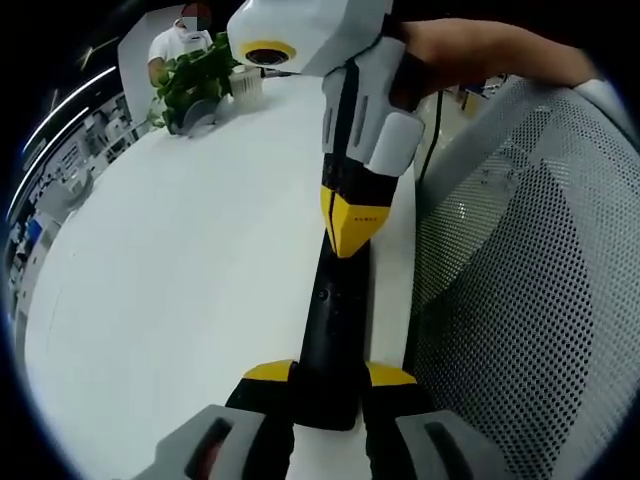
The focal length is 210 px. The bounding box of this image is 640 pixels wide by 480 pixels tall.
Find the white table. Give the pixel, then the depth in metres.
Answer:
(180, 281), 0.154 metres

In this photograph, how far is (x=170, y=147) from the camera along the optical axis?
1.160ft

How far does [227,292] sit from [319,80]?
102.9 cm

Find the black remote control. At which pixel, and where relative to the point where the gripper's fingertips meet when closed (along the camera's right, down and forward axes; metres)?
(336, 329), offset (0.006, -0.005, 0.002)

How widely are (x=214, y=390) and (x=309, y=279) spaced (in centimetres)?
11.0

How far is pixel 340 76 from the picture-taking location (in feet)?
0.31

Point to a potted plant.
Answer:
(194,79)

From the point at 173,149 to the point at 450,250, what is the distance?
563 millimetres

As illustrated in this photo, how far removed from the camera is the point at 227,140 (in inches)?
12.64

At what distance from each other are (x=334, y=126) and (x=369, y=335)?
13.9 cm

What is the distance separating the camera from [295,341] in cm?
13.1

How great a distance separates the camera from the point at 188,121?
0.34 meters

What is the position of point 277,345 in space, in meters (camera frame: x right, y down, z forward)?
(-0.036, 0.059, 0.129)

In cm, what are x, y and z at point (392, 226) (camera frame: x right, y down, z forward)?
(5.6, -2.7, 18.8)

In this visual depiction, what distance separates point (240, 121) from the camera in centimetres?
38.7

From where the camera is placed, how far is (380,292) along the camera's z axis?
0.15 metres

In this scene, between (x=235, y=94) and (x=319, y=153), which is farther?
(x=235, y=94)

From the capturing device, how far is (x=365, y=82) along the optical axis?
0.246 ft

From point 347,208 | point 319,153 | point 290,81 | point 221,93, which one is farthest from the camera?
point 290,81

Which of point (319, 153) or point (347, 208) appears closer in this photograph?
point (347, 208)
